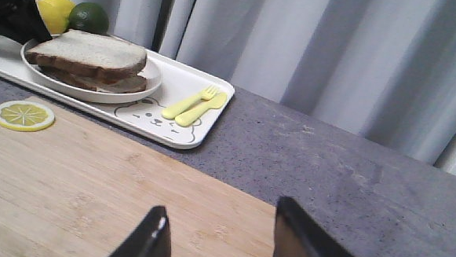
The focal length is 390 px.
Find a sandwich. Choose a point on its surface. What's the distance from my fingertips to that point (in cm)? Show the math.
Where the fingertips would meet: pixel (228, 230), depth ≈ 11.7 cm
Sandwich: pixel (85, 60), depth ≈ 50.9 cm
Ahead = object depth − fingertip depth = 50.9 − 11.7 = 39.2 cm
Right of the fingertips ≈ -17.7 cm
Down from the fingertips ≈ -11.5 cm
Total distance = √(ahead² + right² + down²) = √(39.2² + (-17.7)² + (-11.5)²) = 44.5 cm
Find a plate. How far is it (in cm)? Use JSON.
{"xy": [151, 72], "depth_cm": 64.3}
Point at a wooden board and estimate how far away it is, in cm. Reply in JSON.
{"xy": [59, 192], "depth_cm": 34.3}
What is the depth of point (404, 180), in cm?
61.0
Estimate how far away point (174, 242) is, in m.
0.332
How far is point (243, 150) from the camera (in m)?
0.541
